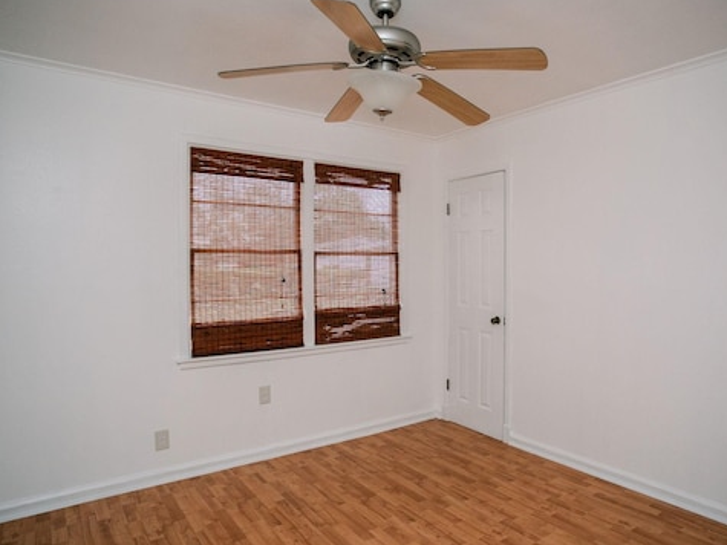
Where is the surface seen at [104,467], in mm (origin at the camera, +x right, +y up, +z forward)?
(-1584, -1205, 3173)

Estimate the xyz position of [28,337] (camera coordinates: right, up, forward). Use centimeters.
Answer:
(-191, -37, 298)

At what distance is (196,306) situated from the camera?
11.3 ft

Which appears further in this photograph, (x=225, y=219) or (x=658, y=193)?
(x=225, y=219)

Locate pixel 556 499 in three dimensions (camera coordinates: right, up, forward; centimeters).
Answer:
(118, -138, 290)

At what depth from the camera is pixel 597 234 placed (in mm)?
3212

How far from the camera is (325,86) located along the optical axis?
325 centimetres

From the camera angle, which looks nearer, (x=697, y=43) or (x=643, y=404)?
(x=697, y=43)

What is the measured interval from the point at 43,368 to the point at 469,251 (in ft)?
10.2

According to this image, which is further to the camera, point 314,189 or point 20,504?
point 314,189

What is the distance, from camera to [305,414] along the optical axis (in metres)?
3.87

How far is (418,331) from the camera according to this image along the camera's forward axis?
14.7 ft

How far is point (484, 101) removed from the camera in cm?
346

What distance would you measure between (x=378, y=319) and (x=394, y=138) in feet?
5.21

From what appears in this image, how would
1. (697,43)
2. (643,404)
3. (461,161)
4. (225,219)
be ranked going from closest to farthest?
1. (697,43)
2. (643,404)
3. (225,219)
4. (461,161)

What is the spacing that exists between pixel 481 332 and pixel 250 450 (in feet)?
6.71

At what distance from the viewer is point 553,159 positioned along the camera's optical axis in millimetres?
3501

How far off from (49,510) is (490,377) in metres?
3.09

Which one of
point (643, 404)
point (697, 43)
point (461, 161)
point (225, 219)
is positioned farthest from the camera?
point (461, 161)

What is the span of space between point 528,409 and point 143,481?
272 centimetres

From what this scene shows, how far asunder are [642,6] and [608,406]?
2.36 meters

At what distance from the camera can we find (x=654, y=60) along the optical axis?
8.75ft

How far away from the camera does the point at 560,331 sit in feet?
11.3
